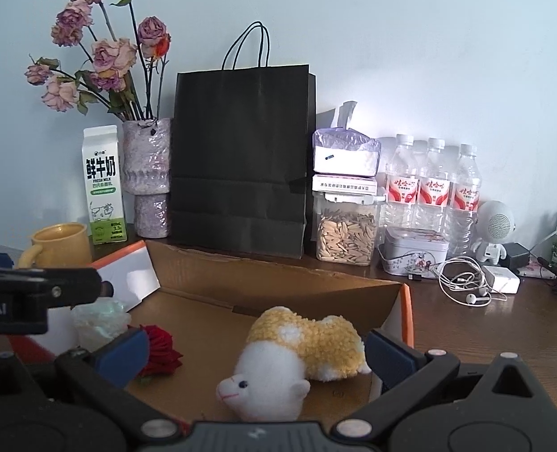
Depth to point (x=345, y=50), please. 56.7 cm.
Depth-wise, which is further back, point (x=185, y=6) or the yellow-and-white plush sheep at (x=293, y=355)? Point (x=185, y=6) is deeper.
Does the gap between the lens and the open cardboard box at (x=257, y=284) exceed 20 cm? yes
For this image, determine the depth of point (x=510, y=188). Estimated at 55.3 cm.
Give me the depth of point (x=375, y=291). Somewhere near 33.5 cm.
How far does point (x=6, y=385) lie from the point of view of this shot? I'd say 5.8 cm.
